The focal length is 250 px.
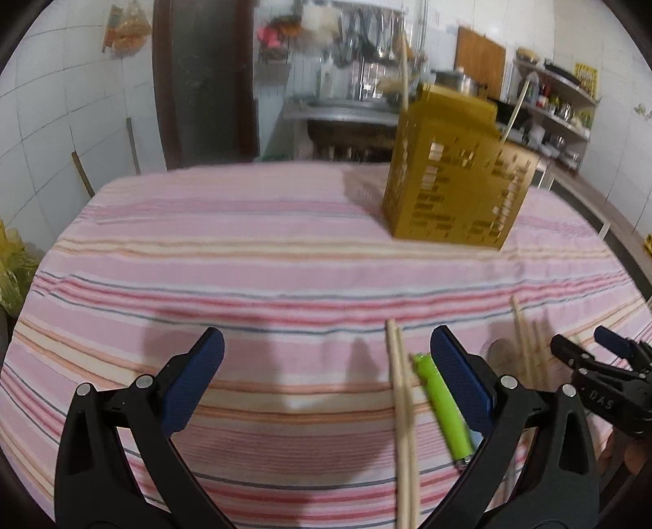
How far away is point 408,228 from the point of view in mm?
250

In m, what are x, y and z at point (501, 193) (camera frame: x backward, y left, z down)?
(-0.213, -0.186, -0.070)

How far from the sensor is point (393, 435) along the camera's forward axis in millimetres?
118

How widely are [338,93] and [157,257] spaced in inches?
53.07

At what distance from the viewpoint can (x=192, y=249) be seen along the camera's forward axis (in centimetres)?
21.9

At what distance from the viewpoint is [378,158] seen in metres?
1.136

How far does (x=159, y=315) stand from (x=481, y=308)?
26.8 centimetres

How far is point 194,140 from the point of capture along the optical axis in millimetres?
1297

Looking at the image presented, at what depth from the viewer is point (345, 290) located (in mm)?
200

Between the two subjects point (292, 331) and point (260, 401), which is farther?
point (292, 331)

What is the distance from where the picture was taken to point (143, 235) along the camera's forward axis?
0.228 m

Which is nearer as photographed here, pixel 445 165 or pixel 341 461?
pixel 341 461

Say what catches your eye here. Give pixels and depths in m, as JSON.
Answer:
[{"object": "green-handled utensil", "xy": [442, 403], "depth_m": 0.126}, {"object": "worktop", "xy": [245, 252], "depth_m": 0.222}, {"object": "yellow utensil caddy", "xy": [452, 183], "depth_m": 0.213}]

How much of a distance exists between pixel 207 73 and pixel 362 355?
158.3cm

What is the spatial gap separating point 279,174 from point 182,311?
0.796 feet

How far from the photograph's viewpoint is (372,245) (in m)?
0.243

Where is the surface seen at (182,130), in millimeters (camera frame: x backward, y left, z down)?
(-1232, 894, -801)
